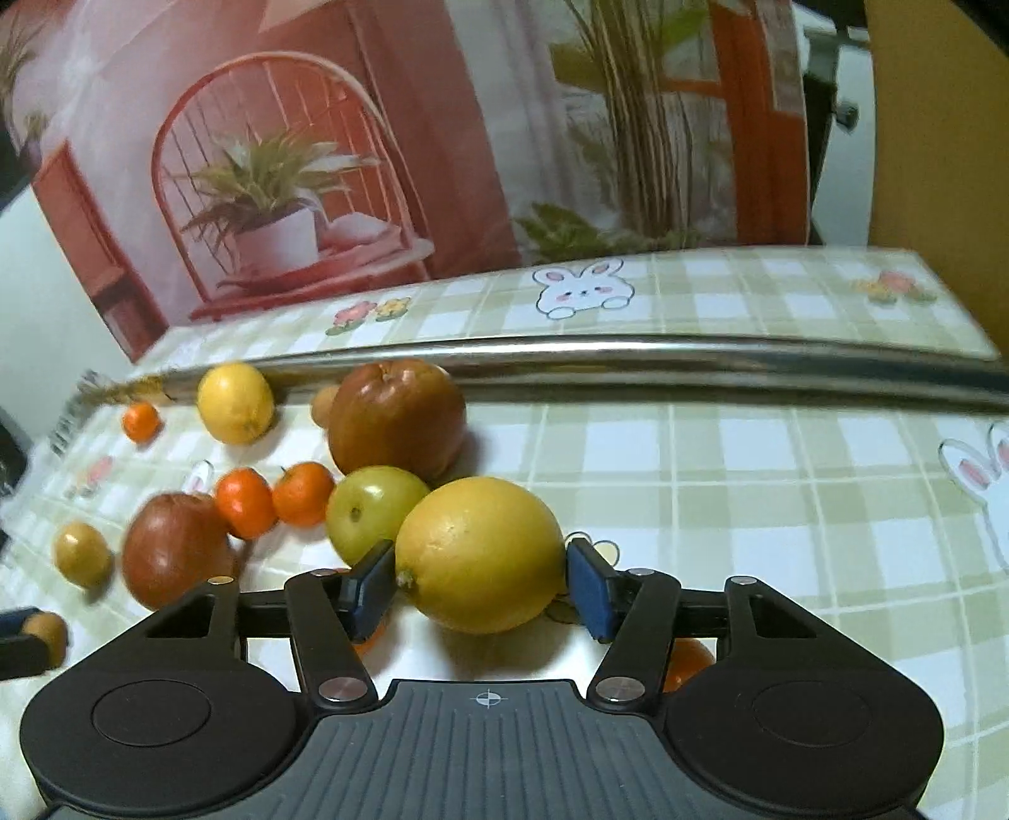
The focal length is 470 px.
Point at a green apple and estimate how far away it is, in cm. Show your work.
Pixel: (369, 505)
Opposite edges: (336, 551), (398, 468)
Apparent size = √((398 - 336)² + (551 - 468)²) = 104 px
Physical size ≈ 4.2 cm
Distance = focal length · physical size / apparent size = 470 · 4.2 / 104 = 19.0 cm
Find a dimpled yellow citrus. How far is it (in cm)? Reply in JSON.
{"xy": [481, 547], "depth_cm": 12.5}
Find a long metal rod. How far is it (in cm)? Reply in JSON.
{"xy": [835, 371], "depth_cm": 18.3}
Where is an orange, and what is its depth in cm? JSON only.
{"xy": [303, 491], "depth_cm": 22.0}
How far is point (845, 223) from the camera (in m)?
0.60
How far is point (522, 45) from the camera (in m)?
0.37
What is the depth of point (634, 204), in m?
0.49
